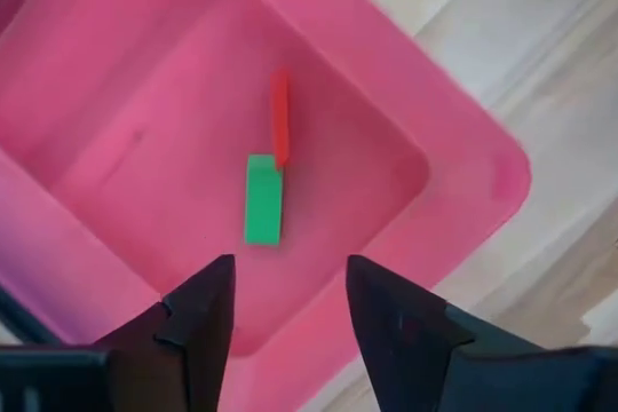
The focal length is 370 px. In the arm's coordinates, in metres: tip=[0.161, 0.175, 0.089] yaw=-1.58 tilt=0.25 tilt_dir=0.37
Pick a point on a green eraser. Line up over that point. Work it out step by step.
Green eraser: at (261, 199)
Going straight down, the gripper lands at: (299, 221)
Error right in the picture ~ -0.021 m
Error up in the picture ~ 0.013 m
Picture right, in the arm's axes = (cos(yaw), sin(yaw)) = (cos(-1.58), sin(-1.58)) = (-0.009, -1.000)
Picture up, in the arm's axes = (-sin(yaw), cos(yaw)) = (1.000, -0.009)
Move = error right * picture right + error up * picture up = -0.021 * (-0.009, -1.000) + 0.013 * (1.000, -0.009) = (0.013, 0.021) m
Target = tip + move = (0.161, 0.175) + (0.013, 0.021) = (0.174, 0.196) m
Distance to move = sqrt(0.013**2 + 0.021**2) = 0.025 m
Lined up before the move (within 0.02 m)? 0.025 >= 0.02, so no
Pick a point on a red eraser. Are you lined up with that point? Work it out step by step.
Red eraser: at (279, 117)
Going straight down, the gripper lands at: (299, 221)
Error right in the picture ~ -0.010 m
Error up in the picture ~ 0.056 m
Picture right, in the arm's axes = (cos(yaw), sin(yaw)) = (cos(-1.58), sin(-1.58)) = (-0.009, -1.000)
Picture up, in the arm's axes = (-sin(yaw), cos(yaw)) = (1.000, -0.009)
Move = error right * picture right + error up * picture up = -0.010 * (-0.009, -1.000) + 0.056 * (1.000, -0.009) = (0.056, 0.009) m
Target = tip + move = (0.161, 0.175) + (0.056, 0.009) = (0.217, 0.184) m
Distance to move = sqrt(0.056**2 + 0.009**2) = 0.057 m
Lined up (within 0.02 m)? 0.057 >= 0.02, so no
